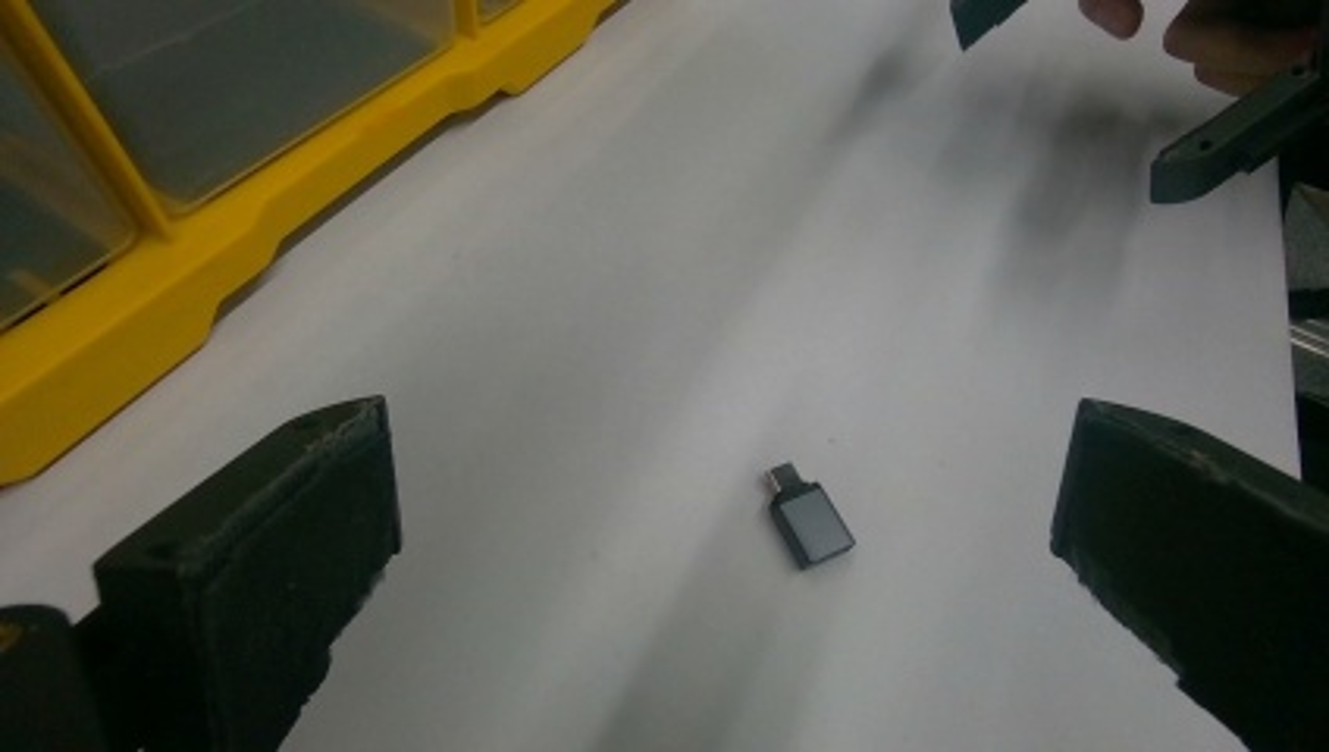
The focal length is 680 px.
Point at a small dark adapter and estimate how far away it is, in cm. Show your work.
Location: (803, 515)
Endpoints: (779, 469), (828, 557)
Apparent span = √((828 - 779)² + (557 - 469)²) = 101 px
Real span ≈ 2.5 cm
Depth = focal length · real span / apparent span = 680 · 2.5 / 101 = 16.8 cm
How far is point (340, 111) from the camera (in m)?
0.20
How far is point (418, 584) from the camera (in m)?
0.15
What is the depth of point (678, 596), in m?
0.16
